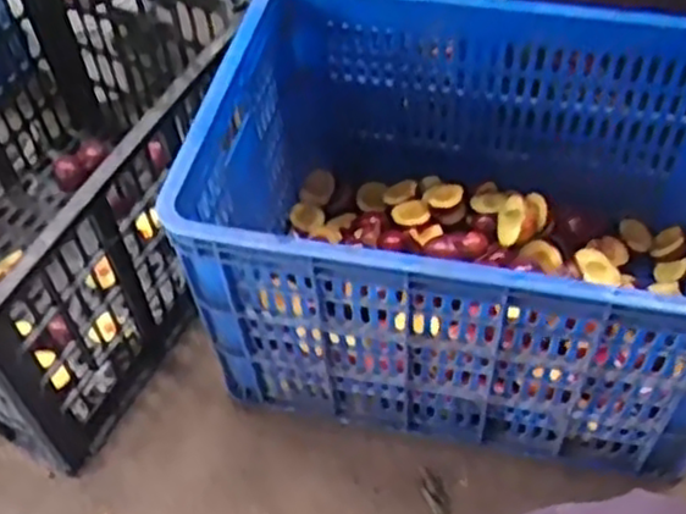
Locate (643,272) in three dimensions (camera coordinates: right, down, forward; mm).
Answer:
(369, 22, 1020)

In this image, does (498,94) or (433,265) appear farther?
(498,94)

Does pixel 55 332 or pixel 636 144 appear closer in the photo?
pixel 55 332

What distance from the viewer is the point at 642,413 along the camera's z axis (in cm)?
78.4

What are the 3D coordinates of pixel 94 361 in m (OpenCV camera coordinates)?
(-0.272, 0.117, 0.909)

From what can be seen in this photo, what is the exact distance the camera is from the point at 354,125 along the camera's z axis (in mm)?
1059

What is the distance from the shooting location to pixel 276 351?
85.8 cm

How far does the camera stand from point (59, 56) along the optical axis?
1.161 meters

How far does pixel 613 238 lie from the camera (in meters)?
1.037

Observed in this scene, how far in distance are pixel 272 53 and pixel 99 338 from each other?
0.374 metres

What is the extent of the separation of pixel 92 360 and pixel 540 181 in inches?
22.83

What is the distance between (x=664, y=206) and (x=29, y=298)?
2.399 ft

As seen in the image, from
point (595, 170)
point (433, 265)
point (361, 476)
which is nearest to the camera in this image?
point (433, 265)

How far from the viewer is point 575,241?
3.450 ft

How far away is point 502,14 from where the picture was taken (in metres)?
0.903

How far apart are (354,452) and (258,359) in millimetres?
159

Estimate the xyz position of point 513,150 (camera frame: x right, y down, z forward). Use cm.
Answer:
(20.9, -12.6, 103.8)

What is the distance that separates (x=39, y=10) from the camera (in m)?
1.107

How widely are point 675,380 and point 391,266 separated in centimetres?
28.3

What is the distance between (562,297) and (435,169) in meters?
0.448

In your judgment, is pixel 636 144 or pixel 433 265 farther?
pixel 636 144

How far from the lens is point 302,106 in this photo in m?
1.052

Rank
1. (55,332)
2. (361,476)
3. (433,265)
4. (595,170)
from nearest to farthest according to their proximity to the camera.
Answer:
(433,265) → (55,332) → (361,476) → (595,170)
